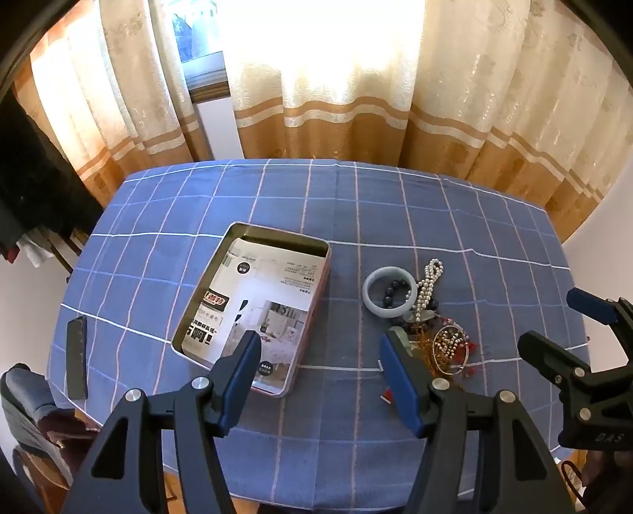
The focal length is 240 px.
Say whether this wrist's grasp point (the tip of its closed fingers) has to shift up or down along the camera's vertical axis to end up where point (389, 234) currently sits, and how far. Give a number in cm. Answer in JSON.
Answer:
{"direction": "up", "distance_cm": 9.5}

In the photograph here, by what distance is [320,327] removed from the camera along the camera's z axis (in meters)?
0.302

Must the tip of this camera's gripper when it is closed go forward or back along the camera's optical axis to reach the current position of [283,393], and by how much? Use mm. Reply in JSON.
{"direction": "forward", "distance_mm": 95}

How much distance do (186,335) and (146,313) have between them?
0.099 metres

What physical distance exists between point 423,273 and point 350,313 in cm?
12.8

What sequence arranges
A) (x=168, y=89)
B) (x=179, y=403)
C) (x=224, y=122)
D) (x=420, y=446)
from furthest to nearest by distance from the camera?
1. (x=224, y=122)
2. (x=168, y=89)
3. (x=420, y=446)
4. (x=179, y=403)

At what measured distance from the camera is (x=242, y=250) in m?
0.356

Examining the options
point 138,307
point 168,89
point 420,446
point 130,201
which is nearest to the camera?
point 420,446

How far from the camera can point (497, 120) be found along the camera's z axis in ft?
1.798

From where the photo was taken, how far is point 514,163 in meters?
0.703

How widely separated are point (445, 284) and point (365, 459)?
26.5cm

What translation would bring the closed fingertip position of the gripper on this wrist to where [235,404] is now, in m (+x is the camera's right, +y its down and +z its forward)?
(-0.029, 0.012, -0.057)

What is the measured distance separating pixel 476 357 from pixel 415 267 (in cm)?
16.2

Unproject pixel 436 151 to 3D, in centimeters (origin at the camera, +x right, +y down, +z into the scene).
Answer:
(40.4, -41.5, 69.3)

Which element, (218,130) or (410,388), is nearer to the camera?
(410,388)

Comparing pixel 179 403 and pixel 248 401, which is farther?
pixel 248 401

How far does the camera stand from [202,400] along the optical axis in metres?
0.067

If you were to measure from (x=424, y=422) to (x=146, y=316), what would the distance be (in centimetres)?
38.5

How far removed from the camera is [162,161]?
676mm

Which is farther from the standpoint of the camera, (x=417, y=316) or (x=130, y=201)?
(x=130, y=201)

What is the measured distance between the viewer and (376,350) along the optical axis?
28.7 centimetres

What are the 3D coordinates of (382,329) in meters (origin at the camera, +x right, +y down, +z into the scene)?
(0.081, 0.074, 0.300)

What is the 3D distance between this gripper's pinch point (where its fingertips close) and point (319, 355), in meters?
0.168

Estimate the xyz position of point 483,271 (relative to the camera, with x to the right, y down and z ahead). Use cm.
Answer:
(27.4, -0.2, 33.8)

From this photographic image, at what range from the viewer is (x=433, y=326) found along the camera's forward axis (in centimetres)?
29.6

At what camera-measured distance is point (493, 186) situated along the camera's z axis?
85.9cm

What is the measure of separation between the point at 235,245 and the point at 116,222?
0.343 metres
